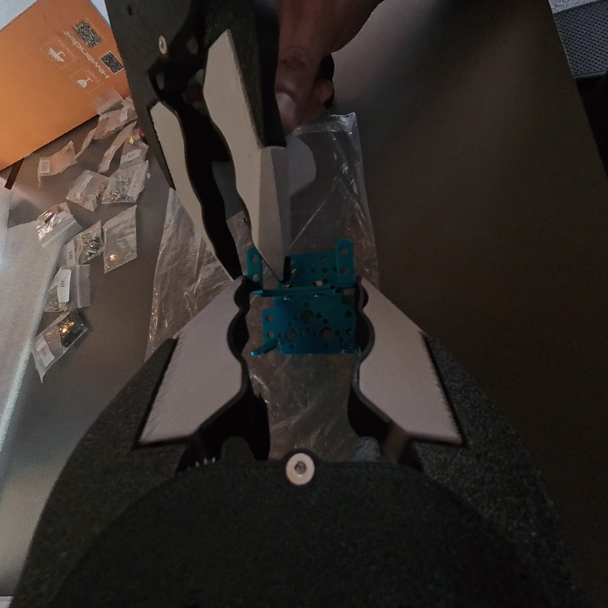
[request] From where this photo was taken, how far away is pixel column 193, row 364? Round it.
[reply] About 8cm
[request] Depth to pixel column 542, row 133, please. Round it.
[reply] About 15cm
[request] Quick one: depth of pixel column 134, row 205? Round it.
[reply] About 25cm
